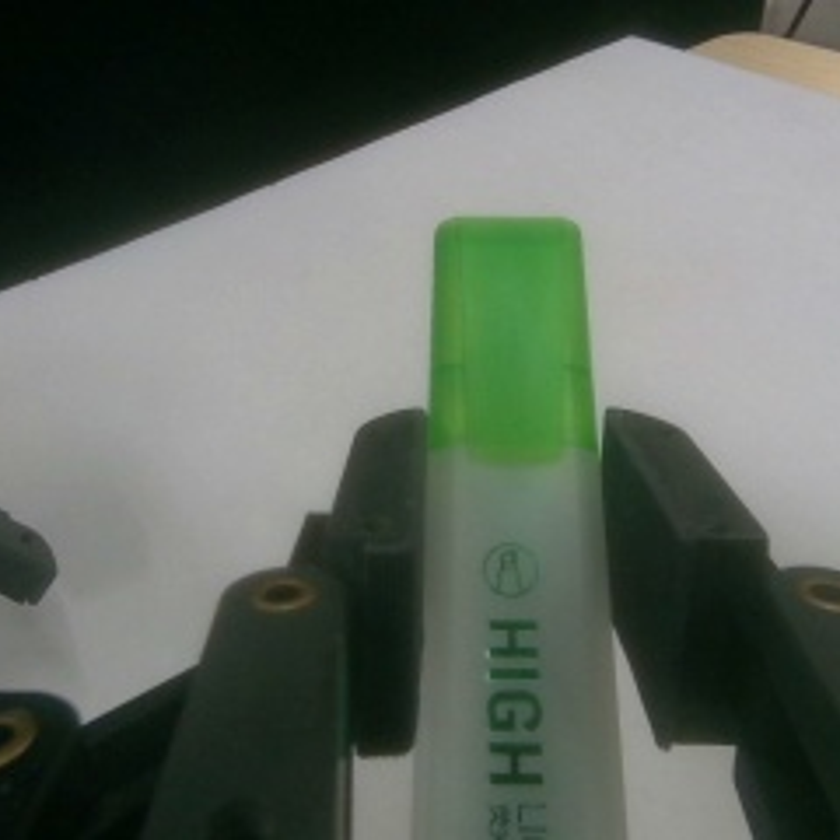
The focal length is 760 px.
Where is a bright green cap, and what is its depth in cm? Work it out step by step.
Position in the image: (512, 358)
Opposite edges: (435, 339), (586, 339)
Size in the image = 586 - 435 = 151 px
Actual size ≈ 1.8 cm
Distance from the camera = focal length · actual size / size in the image = 760 · 1.8 / 151 = 9.1 cm
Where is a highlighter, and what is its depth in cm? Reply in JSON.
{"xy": [516, 771], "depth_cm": 7.2}
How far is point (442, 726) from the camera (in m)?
0.075
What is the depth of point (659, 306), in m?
0.276
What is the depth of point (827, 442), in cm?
22.2
